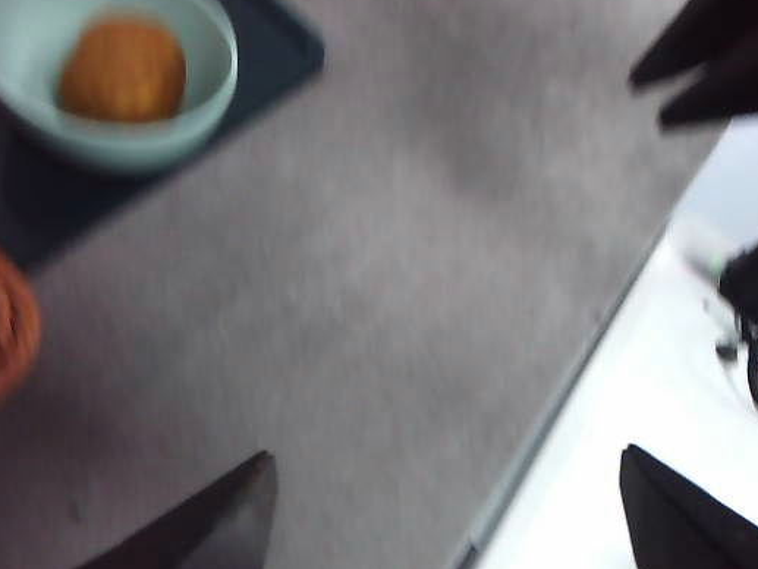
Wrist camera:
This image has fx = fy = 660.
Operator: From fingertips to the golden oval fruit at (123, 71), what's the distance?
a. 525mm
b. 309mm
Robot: b
